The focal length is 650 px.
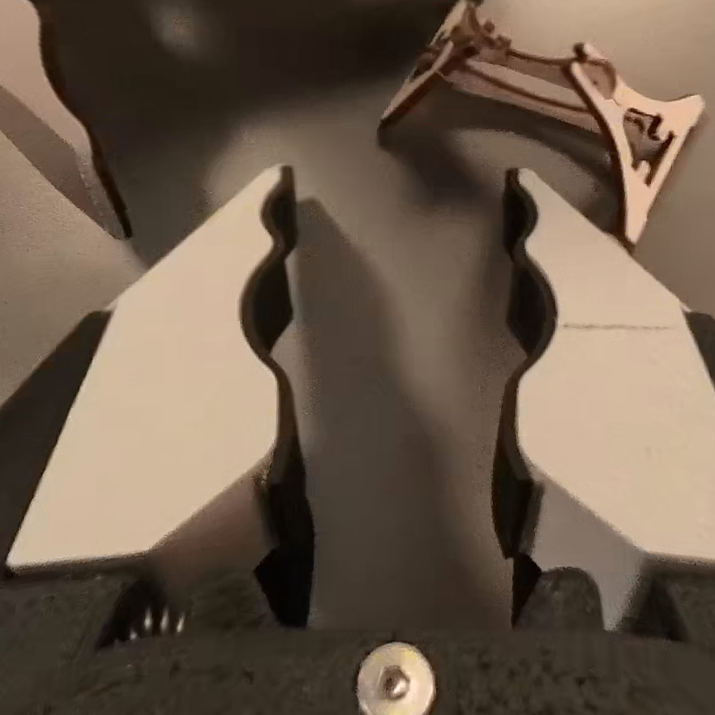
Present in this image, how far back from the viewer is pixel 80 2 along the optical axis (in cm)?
17.0

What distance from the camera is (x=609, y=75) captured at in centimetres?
13.0

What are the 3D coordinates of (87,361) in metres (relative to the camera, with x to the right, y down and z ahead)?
(-0.035, -0.001, 0.090)

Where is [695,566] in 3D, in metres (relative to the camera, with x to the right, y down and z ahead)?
(0.032, 0.019, 0.065)

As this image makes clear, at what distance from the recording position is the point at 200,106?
0.532ft

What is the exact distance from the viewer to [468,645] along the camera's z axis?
0.06 meters

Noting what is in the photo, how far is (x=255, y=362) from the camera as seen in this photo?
0.286ft

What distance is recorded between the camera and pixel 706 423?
0.08 meters

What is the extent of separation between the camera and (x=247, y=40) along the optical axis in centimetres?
16.3

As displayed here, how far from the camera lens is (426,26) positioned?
15.7 centimetres

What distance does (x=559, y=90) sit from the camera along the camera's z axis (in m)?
0.14

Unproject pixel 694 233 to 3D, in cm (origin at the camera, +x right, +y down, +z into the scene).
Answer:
(7.8, -3.0, 14.3)

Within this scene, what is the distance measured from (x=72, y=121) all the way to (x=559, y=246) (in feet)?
0.32
